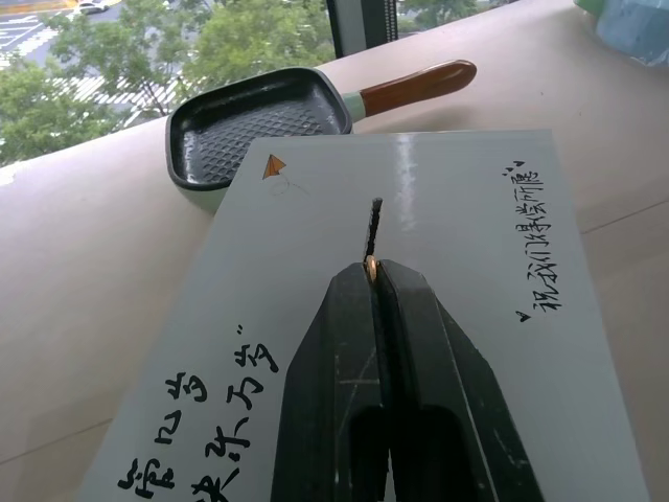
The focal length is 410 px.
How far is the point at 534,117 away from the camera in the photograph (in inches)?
15.06

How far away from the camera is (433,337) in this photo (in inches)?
2.67

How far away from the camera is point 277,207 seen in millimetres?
152

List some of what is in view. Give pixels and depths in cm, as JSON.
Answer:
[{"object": "gold coin", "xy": [371, 266], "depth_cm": 9.5}]

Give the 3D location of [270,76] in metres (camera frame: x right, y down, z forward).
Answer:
(-0.067, -0.188, 0.424)

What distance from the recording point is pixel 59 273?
1.222ft

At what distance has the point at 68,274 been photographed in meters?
0.369

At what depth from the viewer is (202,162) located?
406 millimetres

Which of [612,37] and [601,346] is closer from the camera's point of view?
[601,346]

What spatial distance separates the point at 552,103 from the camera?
391 mm

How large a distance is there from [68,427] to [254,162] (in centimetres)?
23.6

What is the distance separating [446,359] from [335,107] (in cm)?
35.6

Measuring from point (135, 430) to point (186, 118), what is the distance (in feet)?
1.373

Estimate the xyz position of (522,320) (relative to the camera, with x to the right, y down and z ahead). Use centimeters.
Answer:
(5.3, 1.8, 11.5)

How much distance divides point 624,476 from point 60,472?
30.0 cm

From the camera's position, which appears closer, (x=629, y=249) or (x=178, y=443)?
(x=178, y=443)

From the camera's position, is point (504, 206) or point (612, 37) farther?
point (612, 37)

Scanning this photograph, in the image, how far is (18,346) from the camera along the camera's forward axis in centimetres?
32.6
